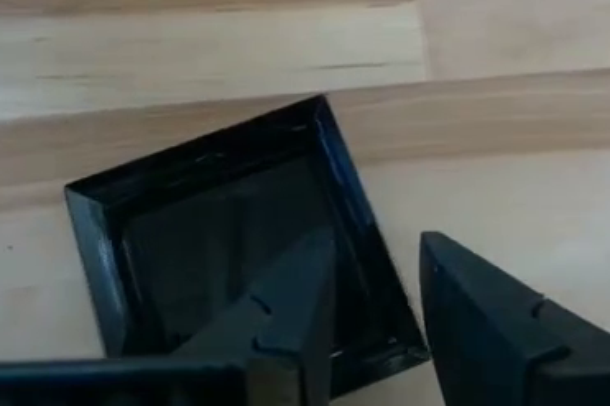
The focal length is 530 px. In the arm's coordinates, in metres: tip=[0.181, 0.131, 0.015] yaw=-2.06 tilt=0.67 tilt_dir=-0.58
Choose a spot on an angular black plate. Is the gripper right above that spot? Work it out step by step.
Angular black plate: at (191, 214)
Where the gripper would land: (376, 258)
Gap right in the picture ≈ -0.043 m
Gap up in the picture ≈ 0.010 m
Picture right, in the arm's axes = (cos(yaw), sin(yaw)) = (cos(-2.06), sin(-2.06)) = (-0.470, -0.883)
Picture up, in the arm's axes = (-sin(yaw), cos(yaw)) = (0.883, -0.470)
Move = gap right × picture right + gap up × picture up = -0.043 × (-0.470, -0.883) + 0.010 × (0.883, -0.470) = (0.029, 0.033) m
Target = tip + move = (0.181, 0.131) + (0.029, 0.033) = (0.210, 0.164) m
Length of the move = √(0.029² + 0.033²) = 0.044 m
Lined up (within 0.02 m)? 0.044 ≥ 0.02, so no
